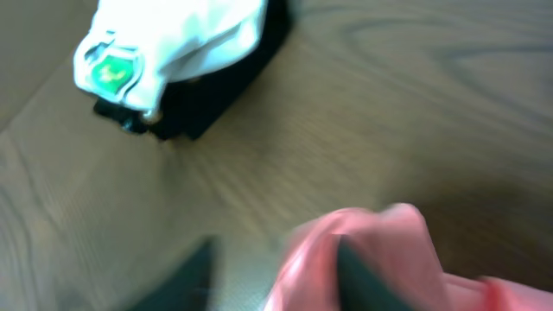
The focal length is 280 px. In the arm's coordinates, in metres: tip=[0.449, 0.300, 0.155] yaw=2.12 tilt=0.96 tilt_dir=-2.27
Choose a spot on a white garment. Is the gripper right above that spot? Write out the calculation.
White garment: pixel (177, 39)
Spot straight below the gripper: (357, 279)
Error right in the picture ≈ -0.146 m
Error up in the picture ≈ 0.238 m
Picture right, in the arm's axes = (cos(yaw), sin(yaw)) = (cos(2.12), sin(2.12)) = (-0.522, 0.853)
Picture up, in the arm's axes = (-sin(yaw), cos(yaw)) = (-0.853, -0.522)
Move = error right · picture right + error up · picture up = -0.146 · (-0.522, 0.853) + 0.238 · (-0.853, -0.522) = (-0.127, -0.249) m
Target = tip + move = (0.449, 0.300) + (-0.127, -0.249) = (0.322, 0.051) m
Distance to move = √((-0.127)² + (-0.249)²) = 0.280 m
Lined up (within 0.02 m)? 0.280 ≥ 0.02, so no
